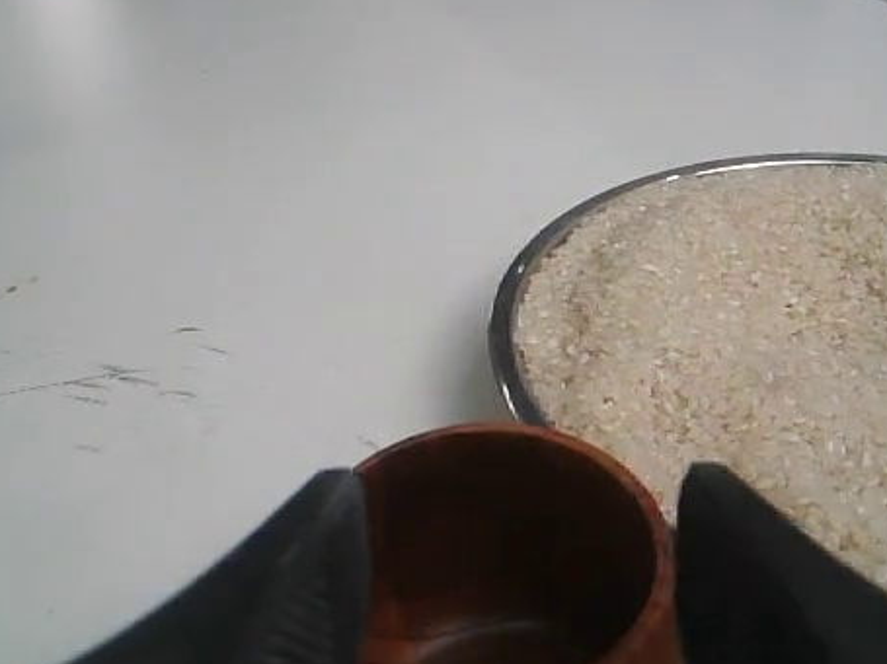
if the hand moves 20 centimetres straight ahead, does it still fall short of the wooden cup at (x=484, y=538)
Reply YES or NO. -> NO
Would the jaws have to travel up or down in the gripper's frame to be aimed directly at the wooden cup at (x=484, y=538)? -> down
